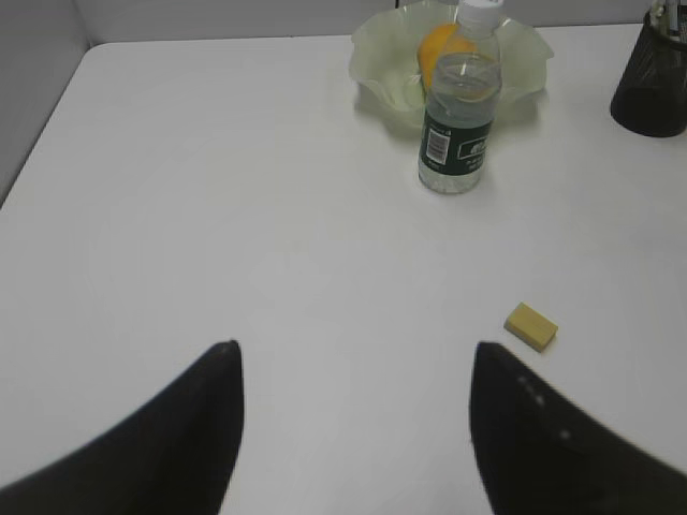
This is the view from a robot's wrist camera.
What distance is pixel (127, 460) from the camera at? -> roughly 7 cm
What distance is pixel (576, 391) from the camera at? -> roughly 36 cm
What distance is pixel (110, 282) from the camera at? -> roughly 42 cm
